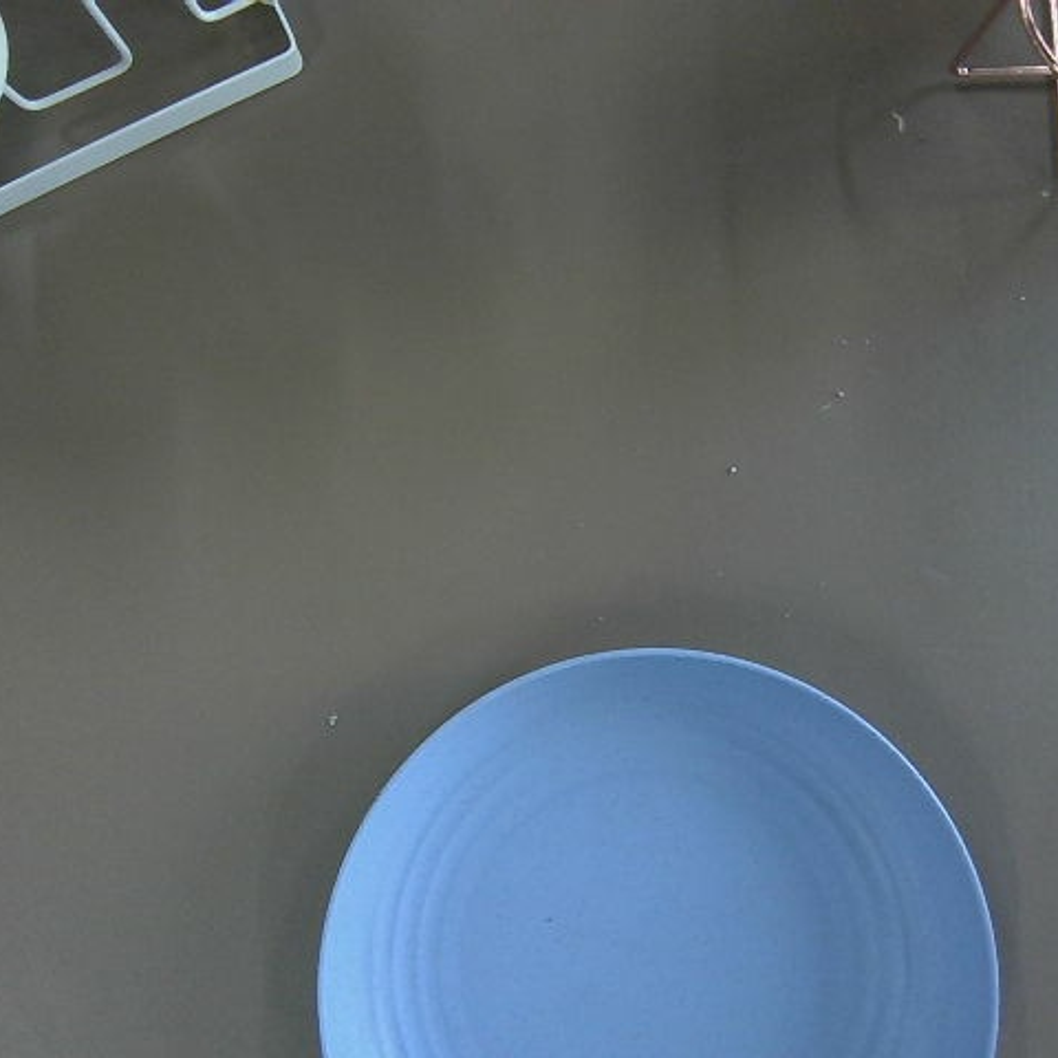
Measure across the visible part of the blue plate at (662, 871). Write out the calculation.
Actual size ≈ 20.9 cm
Edges: (349, 853), (968, 853)
Apparent size = 968 - 349 = 619 px
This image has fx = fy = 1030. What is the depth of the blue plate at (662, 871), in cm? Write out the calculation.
Depth = focal length * actual size / apparent size = 1030 * 20.9 / 619 = 34.8 cm
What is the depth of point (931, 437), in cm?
37.7
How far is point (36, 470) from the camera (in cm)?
37.4
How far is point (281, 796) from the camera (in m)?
0.369
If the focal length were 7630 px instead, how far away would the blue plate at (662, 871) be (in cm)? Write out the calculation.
Depth = focal length * actual size / apparent size = 7630 * 20.9 / 619 = 257.6 cm
